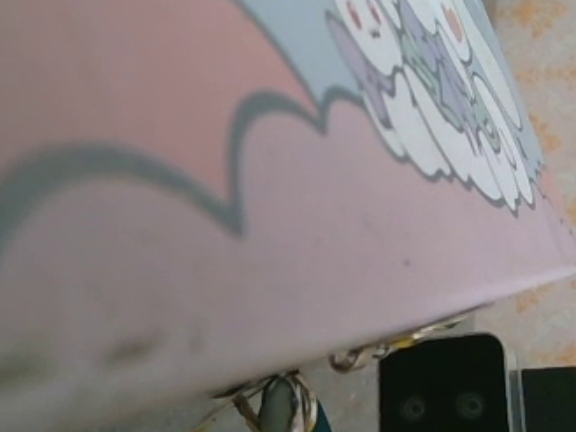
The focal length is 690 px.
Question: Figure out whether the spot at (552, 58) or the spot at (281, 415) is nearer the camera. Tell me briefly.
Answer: The spot at (281, 415), by the look of it.

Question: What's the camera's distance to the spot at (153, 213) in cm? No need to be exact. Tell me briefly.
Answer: 5cm or so.

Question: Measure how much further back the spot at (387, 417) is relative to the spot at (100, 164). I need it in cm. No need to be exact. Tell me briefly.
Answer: 17cm more distance.

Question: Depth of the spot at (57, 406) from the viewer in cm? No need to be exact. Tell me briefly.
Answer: I'd say 4cm.

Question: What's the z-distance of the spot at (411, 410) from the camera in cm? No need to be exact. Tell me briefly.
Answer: Its depth is about 21cm.

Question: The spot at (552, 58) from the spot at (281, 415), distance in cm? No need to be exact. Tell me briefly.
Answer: I'd say 71cm.

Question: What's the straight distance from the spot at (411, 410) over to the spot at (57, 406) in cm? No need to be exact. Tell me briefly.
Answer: Somewhere around 18cm.

